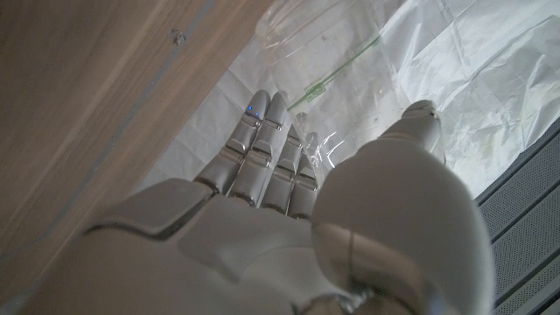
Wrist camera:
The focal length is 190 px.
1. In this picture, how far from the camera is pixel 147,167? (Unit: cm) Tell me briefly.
From the lens, pixel 147,167 is about 57.2cm away.
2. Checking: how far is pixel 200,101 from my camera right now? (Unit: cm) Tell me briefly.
The z-distance from the camera to pixel 200,101 is 56.7cm.
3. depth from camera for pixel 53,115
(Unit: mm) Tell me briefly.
From the viewpoint of this photo, pixel 53,115 is 208mm away.
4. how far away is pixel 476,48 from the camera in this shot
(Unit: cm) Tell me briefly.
Pixel 476,48 sits 54.2cm from the camera.
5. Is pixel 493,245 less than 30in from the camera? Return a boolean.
false
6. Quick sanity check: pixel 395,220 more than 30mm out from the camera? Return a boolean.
true
